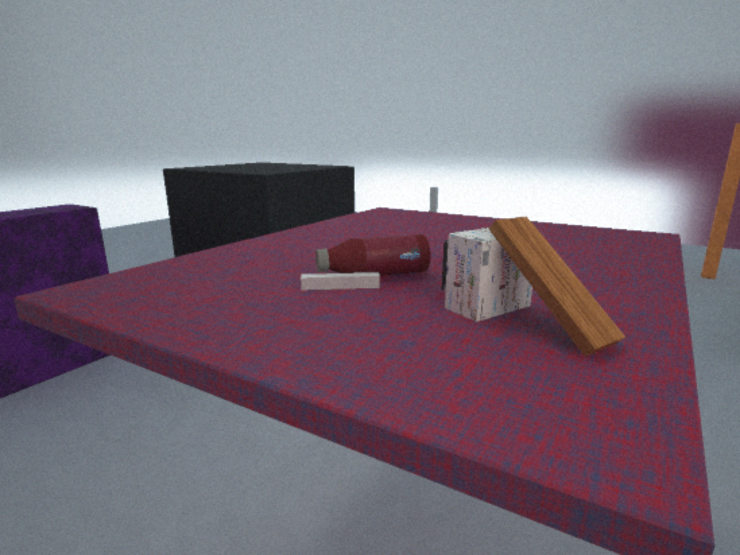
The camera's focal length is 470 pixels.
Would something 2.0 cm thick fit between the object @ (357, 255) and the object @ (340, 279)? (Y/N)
N.
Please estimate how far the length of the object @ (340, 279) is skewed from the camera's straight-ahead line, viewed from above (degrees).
85 deg.
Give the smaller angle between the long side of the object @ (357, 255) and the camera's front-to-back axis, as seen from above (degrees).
74 deg.
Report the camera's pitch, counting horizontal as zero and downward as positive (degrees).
17 deg.
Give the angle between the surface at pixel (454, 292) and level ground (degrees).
90 deg.
